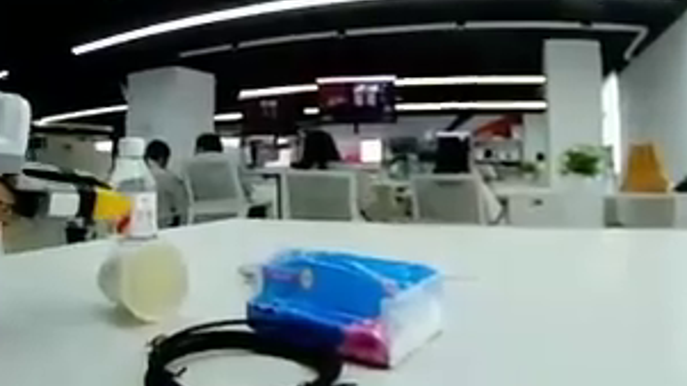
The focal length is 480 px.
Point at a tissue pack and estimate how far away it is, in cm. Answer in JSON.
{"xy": [368, 307], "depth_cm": 35.2}
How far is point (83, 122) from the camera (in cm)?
497.8
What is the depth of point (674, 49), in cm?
334.6
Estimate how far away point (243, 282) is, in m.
0.611
